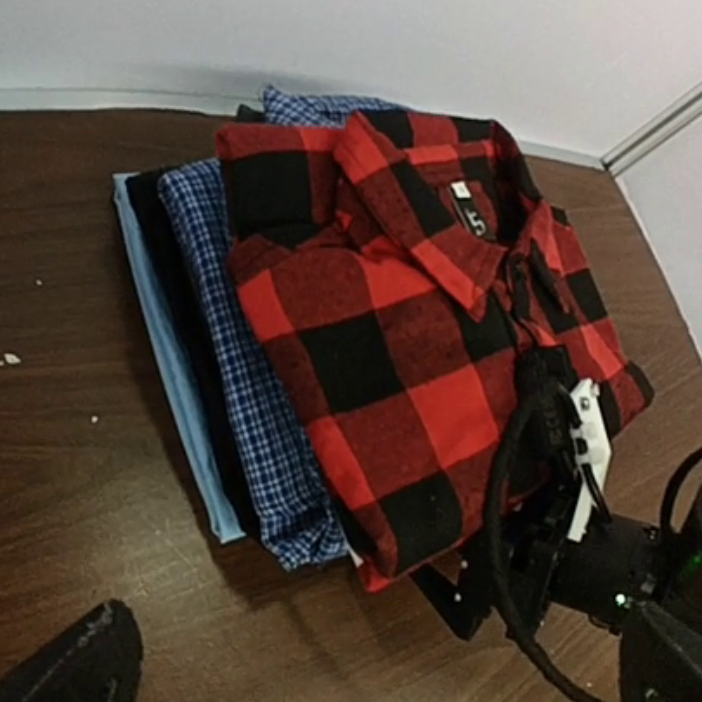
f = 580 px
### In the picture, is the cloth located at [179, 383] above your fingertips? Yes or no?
Yes.

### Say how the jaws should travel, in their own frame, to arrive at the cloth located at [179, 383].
4.2 inches left / 2.2 inches down / 7.8 inches forward.

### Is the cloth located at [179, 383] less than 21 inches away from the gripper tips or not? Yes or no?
Yes.

